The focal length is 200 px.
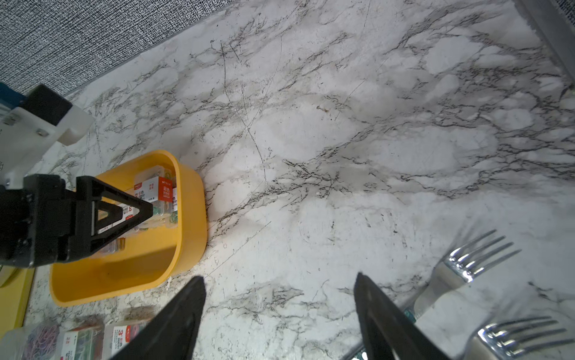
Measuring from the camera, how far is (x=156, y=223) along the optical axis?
0.31 metres

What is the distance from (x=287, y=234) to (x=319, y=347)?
11.6 cm

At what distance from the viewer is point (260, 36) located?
359 mm

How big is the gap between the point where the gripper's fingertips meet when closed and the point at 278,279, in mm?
169

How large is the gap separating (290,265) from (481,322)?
183mm

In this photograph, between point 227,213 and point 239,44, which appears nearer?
point 227,213

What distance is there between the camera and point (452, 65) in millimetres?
241

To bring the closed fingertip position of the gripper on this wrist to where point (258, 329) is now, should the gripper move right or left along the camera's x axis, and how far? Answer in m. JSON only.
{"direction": "left", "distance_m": 0.027}

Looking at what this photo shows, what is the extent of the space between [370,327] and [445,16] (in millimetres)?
349

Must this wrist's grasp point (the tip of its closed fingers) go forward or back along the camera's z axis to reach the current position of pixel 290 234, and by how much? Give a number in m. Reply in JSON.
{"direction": "forward", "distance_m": 0.162}

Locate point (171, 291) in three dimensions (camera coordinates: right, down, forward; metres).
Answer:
(-0.160, 0.160, 0.296)

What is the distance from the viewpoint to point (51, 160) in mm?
500

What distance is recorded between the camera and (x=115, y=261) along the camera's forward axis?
341mm

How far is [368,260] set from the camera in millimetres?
222

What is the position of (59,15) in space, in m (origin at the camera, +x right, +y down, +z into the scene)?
(-0.445, -0.299, 0.405)

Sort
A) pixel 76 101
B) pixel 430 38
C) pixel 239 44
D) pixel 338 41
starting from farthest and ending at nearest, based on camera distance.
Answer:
pixel 76 101 → pixel 239 44 → pixel 338 41 → pixel 430 38

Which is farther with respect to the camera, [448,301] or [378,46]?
[378,46]

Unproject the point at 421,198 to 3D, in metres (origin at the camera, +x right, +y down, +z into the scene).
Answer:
(0.155, 0.024, 0.219)

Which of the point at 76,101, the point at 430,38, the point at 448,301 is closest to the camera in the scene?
the point at 448,301

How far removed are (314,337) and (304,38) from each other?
1.261 feet

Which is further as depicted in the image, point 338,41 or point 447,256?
point 338,41

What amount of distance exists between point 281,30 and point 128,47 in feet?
1.23

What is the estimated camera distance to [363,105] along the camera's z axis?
0.872 ft

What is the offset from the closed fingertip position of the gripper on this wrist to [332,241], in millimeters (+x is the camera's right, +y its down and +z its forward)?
(62, 24, 144)

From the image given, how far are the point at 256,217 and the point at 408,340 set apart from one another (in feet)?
0.75

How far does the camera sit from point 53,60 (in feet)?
1.58

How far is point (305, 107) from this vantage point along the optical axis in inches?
11.57
